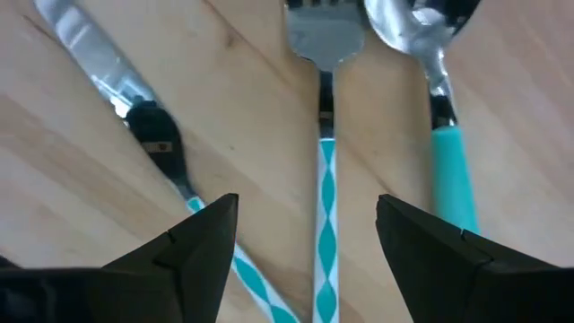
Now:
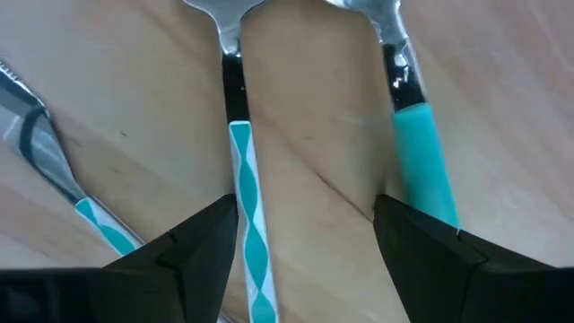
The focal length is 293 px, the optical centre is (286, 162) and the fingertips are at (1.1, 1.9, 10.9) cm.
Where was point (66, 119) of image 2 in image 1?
[190, 134]
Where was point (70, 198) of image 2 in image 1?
[184, 197]
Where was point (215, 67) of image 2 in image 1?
[313, 99]
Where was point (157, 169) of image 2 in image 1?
[254, 175]
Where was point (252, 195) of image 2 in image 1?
[330, 196]
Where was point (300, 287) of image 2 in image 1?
[358, 282]
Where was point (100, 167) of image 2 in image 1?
[209, 172]
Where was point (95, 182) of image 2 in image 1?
[203, 185]
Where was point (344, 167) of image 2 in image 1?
[401, 177]
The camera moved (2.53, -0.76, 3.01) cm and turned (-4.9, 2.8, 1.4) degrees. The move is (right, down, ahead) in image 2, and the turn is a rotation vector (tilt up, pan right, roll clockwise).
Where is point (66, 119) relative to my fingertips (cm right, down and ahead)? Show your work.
Same point in image 1: (190, 134)
Lens distortion: small
With the camera's turn undone = (190, 134) rotated by (4.9, -2.8, -1.4) degrees = (172, 110)
Disparity in x = 172 - 66 = 106 px
Pixels from centre = 172 - 286 = -114 px
Depth = (focal length * move right - pixels from centre * move ahead) / disparity = (293 * 2.53 - (-114) * 3.01) / 106 = (741.29 - (-343.14)) / 106 = 1084.43 / 106 = 10.2 cm
Right of the camera = (x - centre x) * depth / focal length = (66 - 286) * 10.2 / 293 = -7.7 cm
Down from the camera = (y - centre y) * depth / focal length = (119 - 162) * 10.2 / 293 = -1.5 cm
From the fingertips = (right, down, depth) - fingertips = (-7.7, -1.5, 10.2) - (1.1, 1.9, 10.9) = (-8.8, -3.4, -0.7) cm
Would closing now pinch that exact spot? no
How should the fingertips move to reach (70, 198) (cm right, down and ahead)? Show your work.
Same point in image 1: (184, 197)
Lens distortion: small
With the camera's turn undone = (184, 197) rotated by (4.9, -2.8, -1.4) degrees = (169, 175)
Disparity in x = 169 - 70 = 99 px
Pixels from centre = 169 - 286 = -117 px
Depth = (focal length * move right - pixels from centre * move ahead) / disparity = (293 * 2.53 - (-117) * 3.01) / 99 = (741.29 - (-352.17)) / 99 = 1093.46 / 99 = 11.0 cm
Right of the camera = (x - centre x) * depth / focal length = (70 - 286) * 11.0 / 293 = -8.1 cm
Down from the camera = (y - centre y) * depth / focal length = (198 - 162) * 11.0 / 293 = 1.4 cm
From the fingertips = (right, down, depth) - fingertips = (-8.1, 1.4, 11.0) - (1.1, 1.9, 10.9) = (-9.2, -0.5, 0.1) cm
Would closing now pinch that exact spot? no
